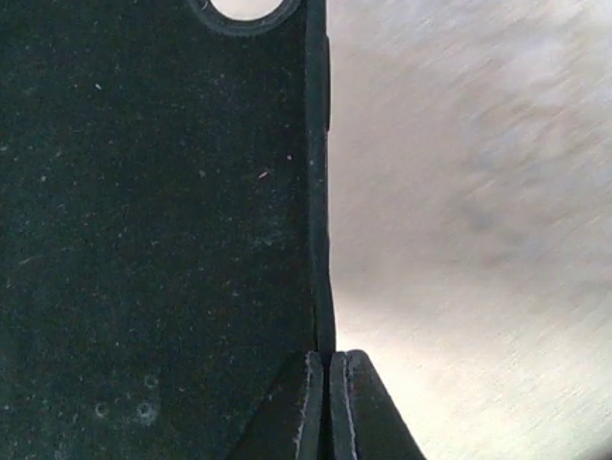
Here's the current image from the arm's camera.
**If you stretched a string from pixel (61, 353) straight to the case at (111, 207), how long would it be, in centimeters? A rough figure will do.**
3 cm

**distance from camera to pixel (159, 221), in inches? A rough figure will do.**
4 in

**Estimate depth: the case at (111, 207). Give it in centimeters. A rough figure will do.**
10 cm

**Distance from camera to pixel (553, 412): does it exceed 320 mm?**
no

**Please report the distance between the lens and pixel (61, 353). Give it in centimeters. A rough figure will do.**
10 cm

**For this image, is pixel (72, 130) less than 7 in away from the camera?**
yes

